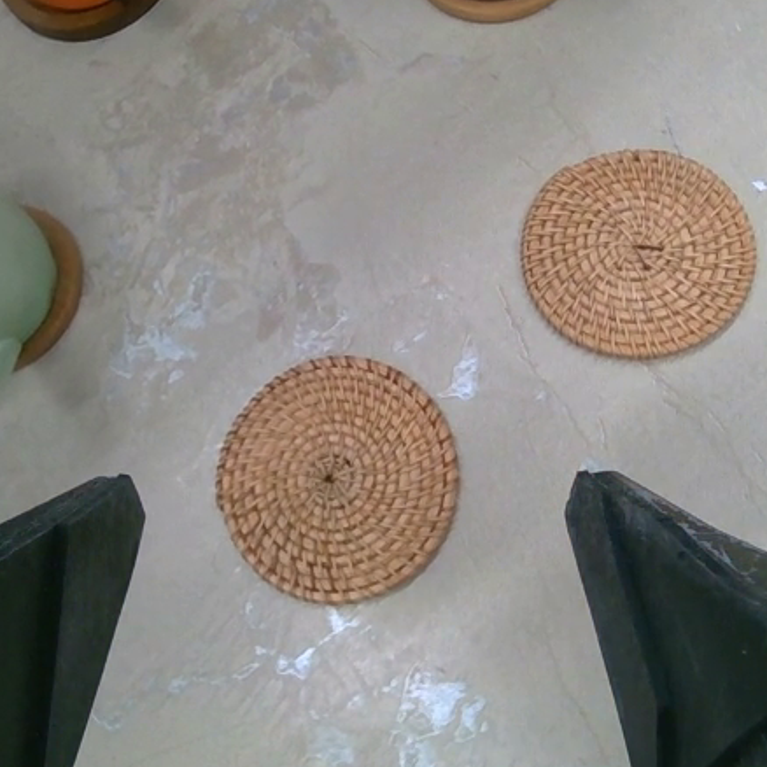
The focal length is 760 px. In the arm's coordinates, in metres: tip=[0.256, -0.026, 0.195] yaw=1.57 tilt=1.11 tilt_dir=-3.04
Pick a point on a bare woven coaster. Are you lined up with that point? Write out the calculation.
Bare woven coaster: pixel (338, 477)
Where the gripper would land if lowered vertically: (459, 539)
Offset right in the image ≈ -0.051 m
Offset up in the image ≈ 0.027 m
Image right, in the arm's axes = (cos(yaw), sin(yaw)) = (cos(1.57), sin(1.57)) = (0.001, 1.000)
Image up, in the arm's axes = (-sin(yaw), cos(yaw)) = (-1.000, 0.001)
Move = offset right × image right + offset up × image up = -0.051 × (0.001, 1.000) + 0.027 × (-1.000, 0.001) = (-0.027, -0.051) m
Goal = tip + move = (0.256, -0.026) + (-0.027, -0.051) = (0.229, -0.077) m
Length of the move = √((-0.027)² + (-0.051)²) = 0.058 m
Lined up (within 0.02 m)? 0.058 ≥ 0.02, so no
